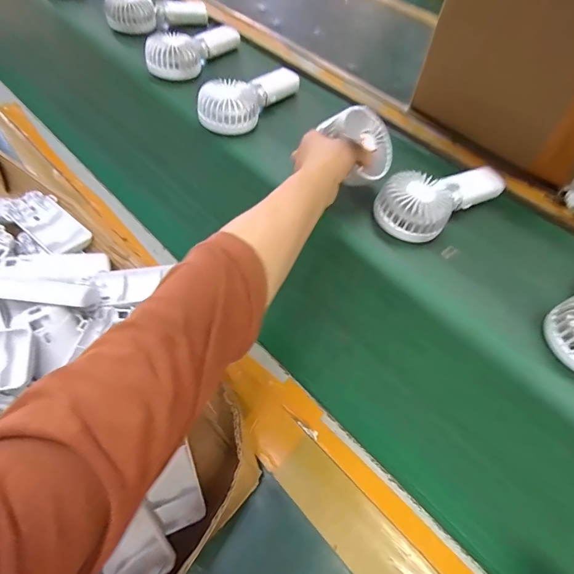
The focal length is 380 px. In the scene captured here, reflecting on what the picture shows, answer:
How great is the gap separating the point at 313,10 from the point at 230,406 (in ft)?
3.22

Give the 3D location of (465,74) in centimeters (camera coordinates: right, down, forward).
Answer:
(25.1, -29.9, 53.3)

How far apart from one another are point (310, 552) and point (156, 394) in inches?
7.48

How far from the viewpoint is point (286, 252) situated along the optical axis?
1.048 ft

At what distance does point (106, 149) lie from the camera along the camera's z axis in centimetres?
57.3

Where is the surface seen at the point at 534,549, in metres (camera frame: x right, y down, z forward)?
(0.193, 0.204, 0.296)

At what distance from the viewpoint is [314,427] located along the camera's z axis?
0.33 meters

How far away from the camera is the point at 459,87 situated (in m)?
0.55

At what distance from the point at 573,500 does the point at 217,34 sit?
2.584ft

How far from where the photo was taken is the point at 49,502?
0.15 metres

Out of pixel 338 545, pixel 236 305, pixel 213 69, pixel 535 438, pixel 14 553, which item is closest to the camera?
pixel 14 553

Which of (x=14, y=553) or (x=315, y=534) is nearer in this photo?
(x=14, y=553)

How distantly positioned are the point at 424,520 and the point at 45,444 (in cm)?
27.4

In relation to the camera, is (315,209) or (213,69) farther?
(213,69)

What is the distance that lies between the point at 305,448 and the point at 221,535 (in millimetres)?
89

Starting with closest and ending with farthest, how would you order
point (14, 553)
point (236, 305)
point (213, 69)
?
point (14, 553) → point (236, 305) → point (213, 69)

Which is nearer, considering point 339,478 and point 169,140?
point 339,478

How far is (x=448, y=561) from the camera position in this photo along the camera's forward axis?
0.28 m

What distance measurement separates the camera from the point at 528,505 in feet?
1.02

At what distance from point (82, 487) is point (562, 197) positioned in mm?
605

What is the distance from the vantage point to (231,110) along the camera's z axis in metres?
0.53

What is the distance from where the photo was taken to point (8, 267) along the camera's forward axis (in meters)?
0.34

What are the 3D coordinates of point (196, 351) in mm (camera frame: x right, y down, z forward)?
(-53, 38, 222)
